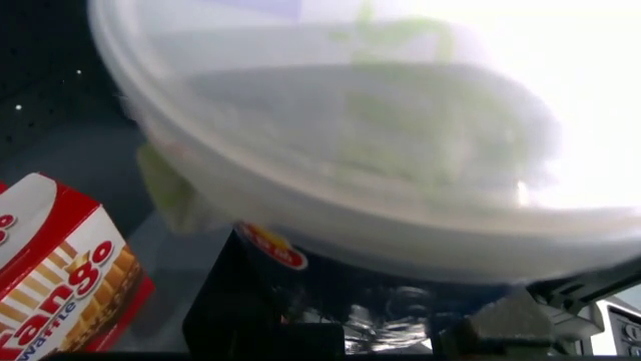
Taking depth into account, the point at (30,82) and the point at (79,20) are 0.084 metres apart.
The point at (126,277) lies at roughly 0.237 metres from the camera.
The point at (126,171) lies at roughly 0.333 metres from the camera.
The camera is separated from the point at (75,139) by 0.353 metres.
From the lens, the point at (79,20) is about 0.346 metres away.
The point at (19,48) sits 0.304 metres from the camera.
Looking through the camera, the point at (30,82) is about 0.323 metres away.
